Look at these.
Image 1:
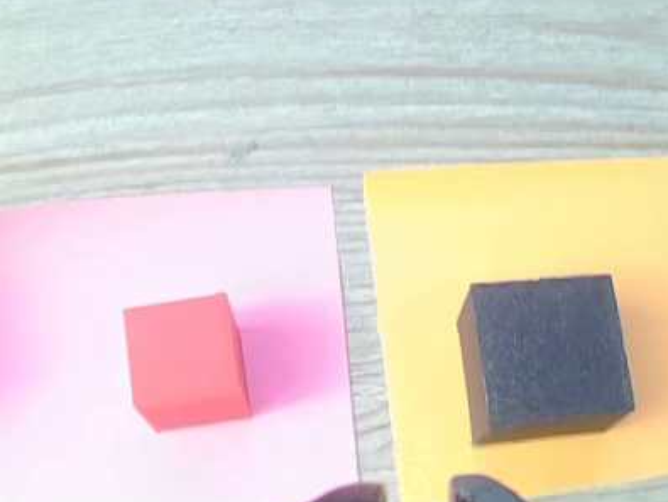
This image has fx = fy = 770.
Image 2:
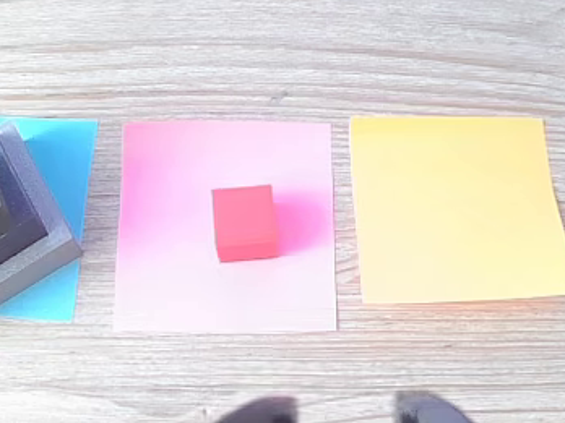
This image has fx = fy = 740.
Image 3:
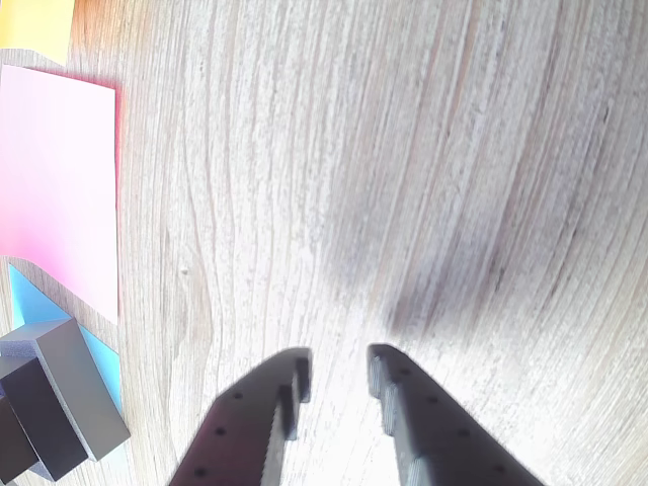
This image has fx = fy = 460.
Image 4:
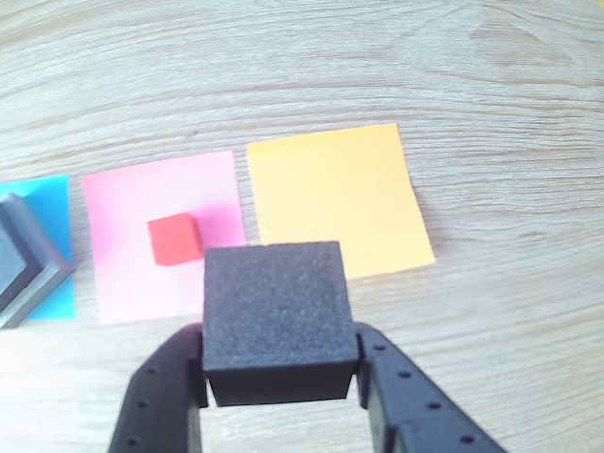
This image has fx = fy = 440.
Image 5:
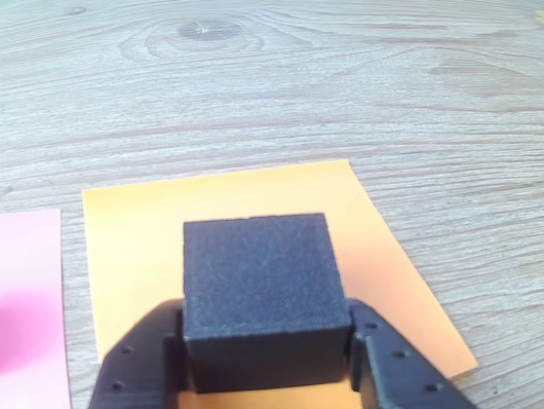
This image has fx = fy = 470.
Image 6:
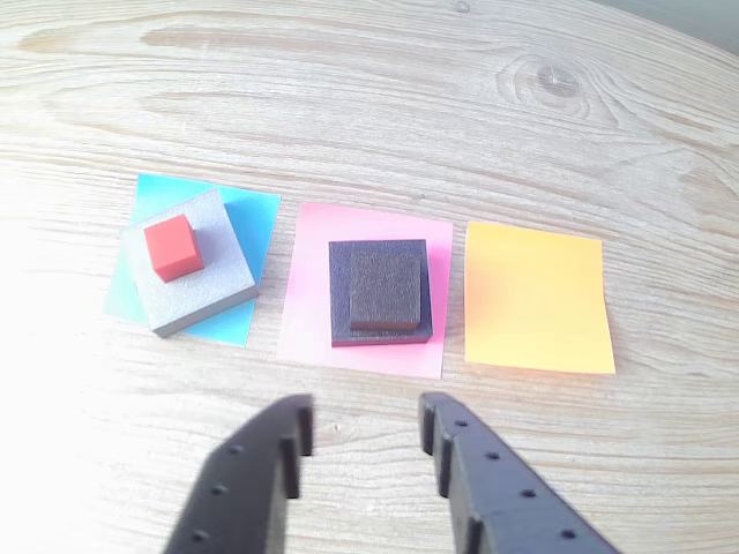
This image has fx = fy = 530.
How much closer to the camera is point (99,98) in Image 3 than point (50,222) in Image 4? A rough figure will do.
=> 13 cm
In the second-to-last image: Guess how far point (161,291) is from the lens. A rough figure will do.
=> 16 cm
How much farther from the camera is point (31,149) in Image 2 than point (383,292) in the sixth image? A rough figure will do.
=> 6 cm
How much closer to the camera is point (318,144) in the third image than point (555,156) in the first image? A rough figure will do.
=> 20 cm
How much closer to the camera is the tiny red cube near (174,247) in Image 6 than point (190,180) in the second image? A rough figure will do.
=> 6 cm
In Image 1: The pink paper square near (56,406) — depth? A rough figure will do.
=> 30 cm
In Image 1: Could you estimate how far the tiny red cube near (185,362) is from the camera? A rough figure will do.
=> 27 cm
